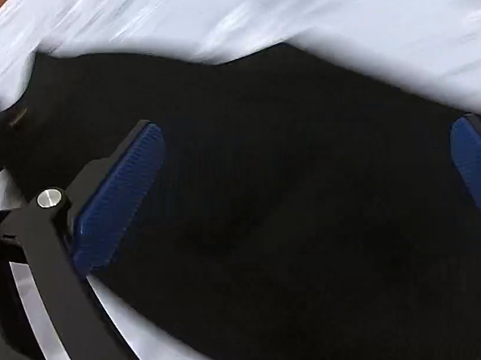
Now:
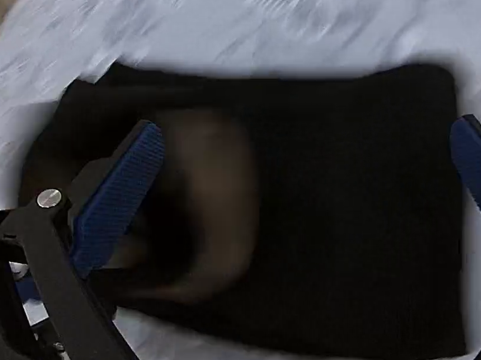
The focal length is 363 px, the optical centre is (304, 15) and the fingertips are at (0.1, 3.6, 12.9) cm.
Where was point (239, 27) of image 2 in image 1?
[464, 49]
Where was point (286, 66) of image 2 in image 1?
out of view
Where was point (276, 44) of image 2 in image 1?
out of view
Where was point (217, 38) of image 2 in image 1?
[433, 53]
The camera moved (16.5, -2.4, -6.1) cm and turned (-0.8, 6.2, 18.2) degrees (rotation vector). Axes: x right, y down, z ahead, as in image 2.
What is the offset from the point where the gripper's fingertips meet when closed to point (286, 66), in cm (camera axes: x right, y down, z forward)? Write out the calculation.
Same point in image 1: out of view, so can't triangulate
Estimated depth: about 29.7 cm
Right of the camera = (x - centre x) * depth / focal length = (286 - 304) * 29.7 / 363 = -1.5 cm
Down from the camera = (y - centre y) * depth / focal length = (66 - 15) * 29.7 / 363 = 4.2 cm
Offset = (right, down, depth) - fingertips = (-1.5, 4.2, 29.7) - (0.1, 3.6, 12.9) = (-1.6, 0.6, 16.8) cm
If I closed now, would that point be between the fingertips? no
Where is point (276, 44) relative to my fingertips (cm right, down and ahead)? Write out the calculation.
Same point in image 1: out of view, so can't triangulate
Estimated depth: about 31.7 cm
Right of the camera = (x - centre x) * depth / focal length = (276 - 304) * 31.7 / 363 = -2.4 cm
Down from the camera = (y - centre y) * depth / focal length = (44 - 15) * 31.7 / 363 = 2.5 cm
Offset = (right, down, depth) - fingertips = (-2.4, 2.5, 31.7) - (0.1, 3.6, 12.9) = (-2.5, -1.1, 18.8) cm
If I closed now, would that point be between the fingertips? no
